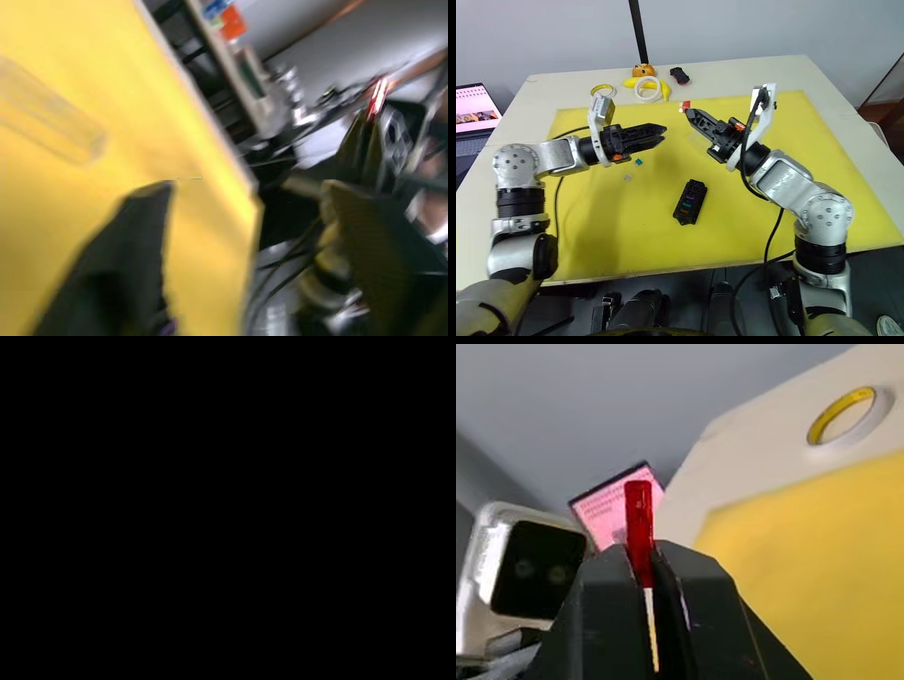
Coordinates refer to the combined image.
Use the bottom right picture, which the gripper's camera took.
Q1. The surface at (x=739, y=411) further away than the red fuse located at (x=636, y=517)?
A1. yes

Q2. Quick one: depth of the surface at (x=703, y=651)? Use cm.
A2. roughly 6.7 centimeters

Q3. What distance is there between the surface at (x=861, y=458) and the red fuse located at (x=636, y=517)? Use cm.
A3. roughly 43.5 centimeters

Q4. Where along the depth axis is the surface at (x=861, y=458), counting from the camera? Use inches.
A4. roughly 19.6 inches

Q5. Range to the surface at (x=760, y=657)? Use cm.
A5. roughly 6.9 centimeters

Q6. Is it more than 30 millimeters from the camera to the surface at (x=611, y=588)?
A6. yes

